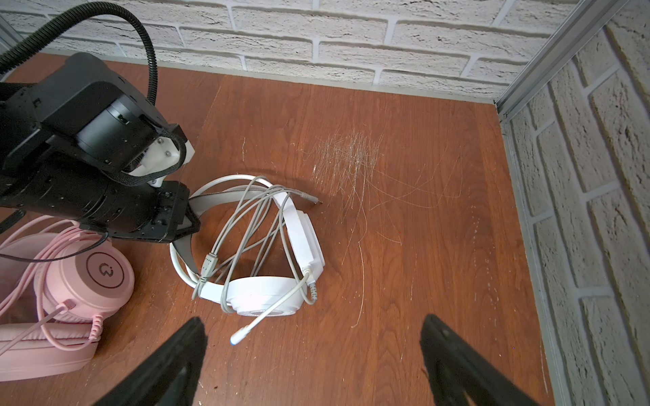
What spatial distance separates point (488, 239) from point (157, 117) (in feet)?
1.519

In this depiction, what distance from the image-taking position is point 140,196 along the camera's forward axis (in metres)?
0.247

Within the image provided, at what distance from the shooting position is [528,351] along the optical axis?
304 millimetres

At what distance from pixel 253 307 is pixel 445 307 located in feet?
0.883

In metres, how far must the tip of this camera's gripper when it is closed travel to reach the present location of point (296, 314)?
0.257

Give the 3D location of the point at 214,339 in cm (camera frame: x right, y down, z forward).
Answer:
(-13.5, 18.5, 31.8)

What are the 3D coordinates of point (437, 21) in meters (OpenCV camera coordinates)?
(0.226, -0.295, 0.407)

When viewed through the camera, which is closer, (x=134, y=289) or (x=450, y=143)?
(x=134, y=289)

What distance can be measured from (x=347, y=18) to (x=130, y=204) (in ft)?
1.491

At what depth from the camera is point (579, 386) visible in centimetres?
30.7

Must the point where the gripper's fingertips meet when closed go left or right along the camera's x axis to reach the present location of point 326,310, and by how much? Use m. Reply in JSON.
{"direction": "right", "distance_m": 0.022}

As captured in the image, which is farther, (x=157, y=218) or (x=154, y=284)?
(x=154, y=284)

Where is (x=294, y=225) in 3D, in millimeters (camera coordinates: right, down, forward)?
(-23, 34, 299)

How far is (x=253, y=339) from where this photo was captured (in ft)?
1.039

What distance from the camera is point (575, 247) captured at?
0.335 metres

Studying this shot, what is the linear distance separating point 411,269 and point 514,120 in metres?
0.410

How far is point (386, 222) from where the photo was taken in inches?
14.91

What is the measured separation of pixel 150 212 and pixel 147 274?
150mm

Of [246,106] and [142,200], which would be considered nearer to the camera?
[142,200]

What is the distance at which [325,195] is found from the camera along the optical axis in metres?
0.401

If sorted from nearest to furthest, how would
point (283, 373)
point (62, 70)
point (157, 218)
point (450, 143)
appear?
point (62, 70) < point (157, 218) < point (283, 373) < point (450, 143)

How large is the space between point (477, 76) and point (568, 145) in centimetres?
20.2

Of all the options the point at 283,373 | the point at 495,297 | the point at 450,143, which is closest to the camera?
the point at 283,373

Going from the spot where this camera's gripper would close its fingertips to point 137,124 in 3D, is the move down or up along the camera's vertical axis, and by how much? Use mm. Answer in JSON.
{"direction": "up", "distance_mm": 106}

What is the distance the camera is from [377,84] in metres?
0.529

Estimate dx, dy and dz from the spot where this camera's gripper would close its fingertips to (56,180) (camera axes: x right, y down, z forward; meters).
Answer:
(-0.197, -0.063, 0.083)

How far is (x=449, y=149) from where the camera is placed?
432 millimetres
